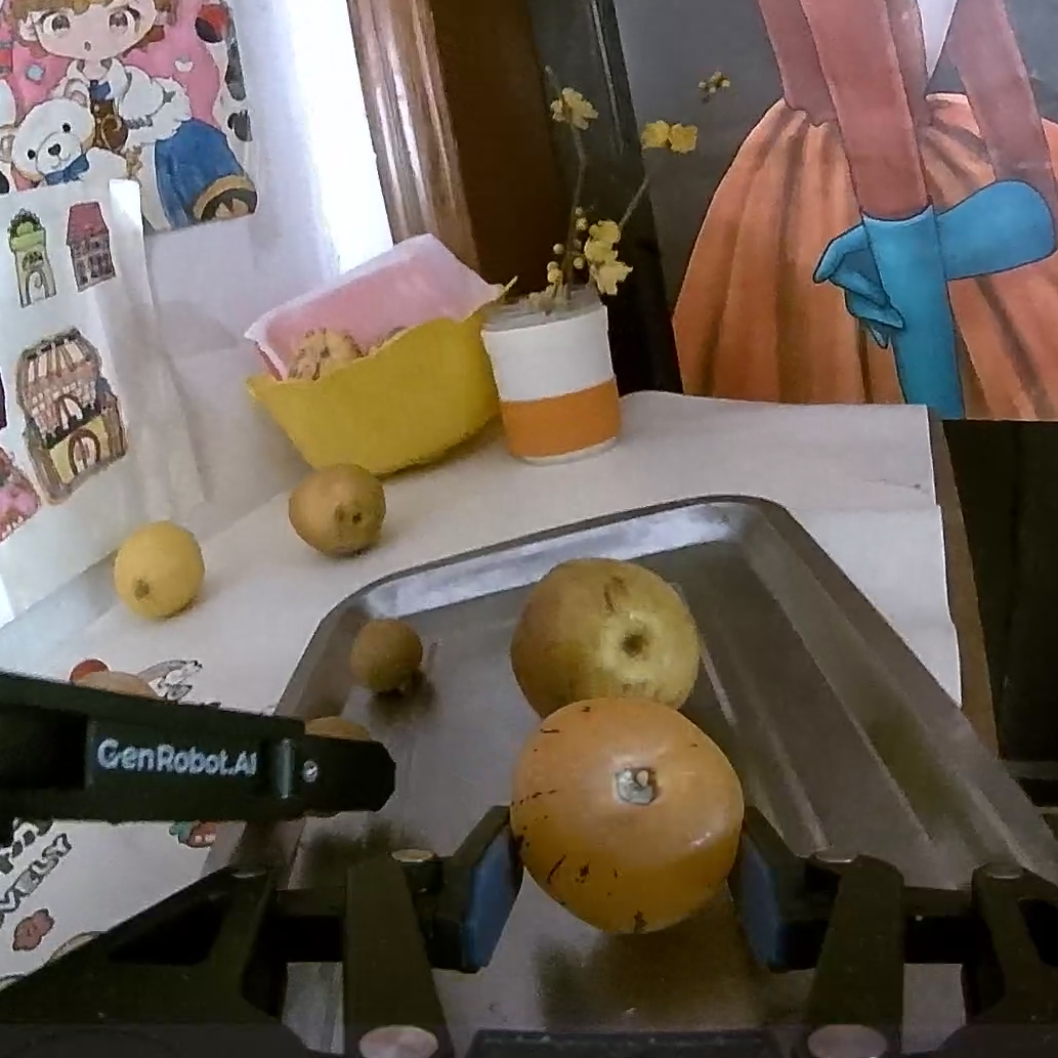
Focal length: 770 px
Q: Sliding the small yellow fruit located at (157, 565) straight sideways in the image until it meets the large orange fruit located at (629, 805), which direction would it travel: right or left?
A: right
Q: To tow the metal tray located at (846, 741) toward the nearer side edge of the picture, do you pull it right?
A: yes
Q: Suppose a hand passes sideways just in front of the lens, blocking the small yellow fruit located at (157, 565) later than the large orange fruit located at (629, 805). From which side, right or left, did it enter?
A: right
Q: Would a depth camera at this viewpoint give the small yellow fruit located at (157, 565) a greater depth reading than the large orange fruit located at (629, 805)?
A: yes
